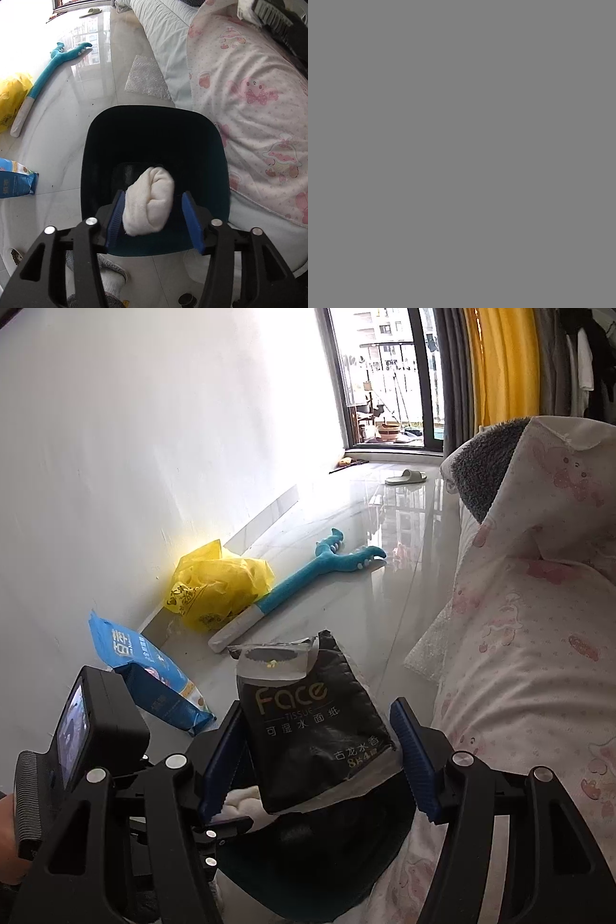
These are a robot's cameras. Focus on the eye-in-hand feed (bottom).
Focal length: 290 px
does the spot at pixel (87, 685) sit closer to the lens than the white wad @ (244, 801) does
yes
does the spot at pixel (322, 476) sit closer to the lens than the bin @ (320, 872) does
no
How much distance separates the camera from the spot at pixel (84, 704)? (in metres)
about 0.109 metres
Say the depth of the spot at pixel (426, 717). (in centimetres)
about 56.1 centimetres
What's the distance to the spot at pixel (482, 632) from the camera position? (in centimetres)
about 23.3 centimetres
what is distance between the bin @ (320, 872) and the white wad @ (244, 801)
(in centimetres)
about 35.7 centimetres
